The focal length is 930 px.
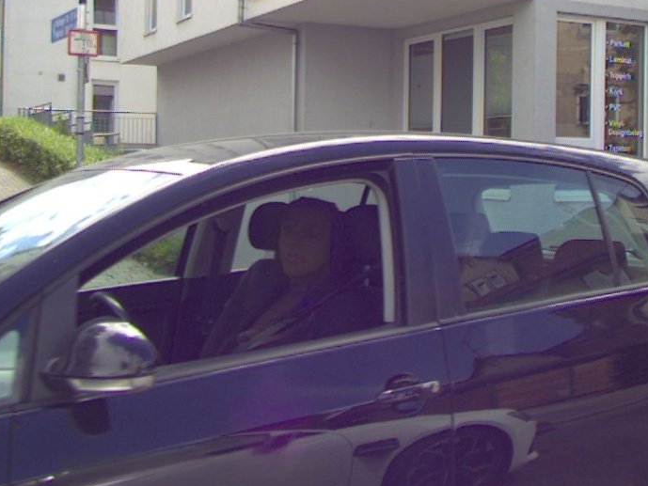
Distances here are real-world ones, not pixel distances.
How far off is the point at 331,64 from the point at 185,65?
20.8ft

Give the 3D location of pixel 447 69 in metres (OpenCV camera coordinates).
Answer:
(2.30, -3.15, 17.24)

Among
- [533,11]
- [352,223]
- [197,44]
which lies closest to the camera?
[352,223]

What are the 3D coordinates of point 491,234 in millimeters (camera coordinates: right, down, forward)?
(471, -25, 2642)

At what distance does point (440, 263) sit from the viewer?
10.2 feet

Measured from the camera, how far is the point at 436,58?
15.5 meters

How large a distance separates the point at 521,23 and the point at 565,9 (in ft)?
2.57

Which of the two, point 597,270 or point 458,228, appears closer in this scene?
point 458,228

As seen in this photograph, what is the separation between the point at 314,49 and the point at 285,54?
0.66 metres

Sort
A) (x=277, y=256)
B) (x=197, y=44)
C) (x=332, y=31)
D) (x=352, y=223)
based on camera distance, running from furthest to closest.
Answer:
(x=197, y=44)
(x=332, y=31)
(x=277, y=256)
(x=352, y=223)

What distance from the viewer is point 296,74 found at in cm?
1600

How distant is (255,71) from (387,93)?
272 centimetres

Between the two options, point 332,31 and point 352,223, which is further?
point 332,31

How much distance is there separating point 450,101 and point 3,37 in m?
15.6

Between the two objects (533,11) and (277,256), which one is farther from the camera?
(533,11)

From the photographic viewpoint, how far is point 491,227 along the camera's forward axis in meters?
2.71

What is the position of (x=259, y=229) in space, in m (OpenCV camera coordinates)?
(-0.16, -0.03, 2.23)

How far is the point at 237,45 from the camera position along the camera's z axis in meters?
18.4

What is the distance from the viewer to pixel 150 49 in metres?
21.4

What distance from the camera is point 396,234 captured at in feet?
9.09

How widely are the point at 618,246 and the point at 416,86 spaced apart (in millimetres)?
13692

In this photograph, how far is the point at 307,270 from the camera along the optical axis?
375 centimetres

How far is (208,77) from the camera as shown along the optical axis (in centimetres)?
1997
